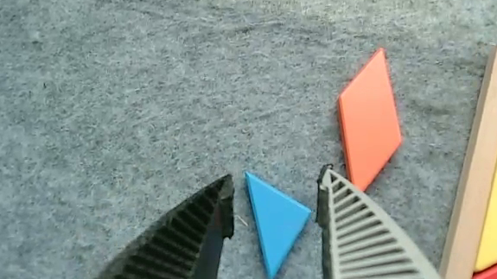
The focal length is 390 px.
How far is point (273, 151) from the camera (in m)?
0.18
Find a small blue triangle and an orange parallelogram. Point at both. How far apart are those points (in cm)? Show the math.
Small blue triangle: pixel (277, 219), depth ≈ 16.7 cm
Orange parallelogram: pixel (371, 122), depth ≈ 17.6 cm
Gap in the image plane ≈ 6.0 cm
Depth gap = 17.6 - 16.7 = 0.9 cm
Distance = √(gap in the image plane² + depth gap²) = √(6.0² + 0.9²) = 6.1 cm
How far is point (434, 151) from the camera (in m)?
0.18
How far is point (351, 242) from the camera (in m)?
0.09
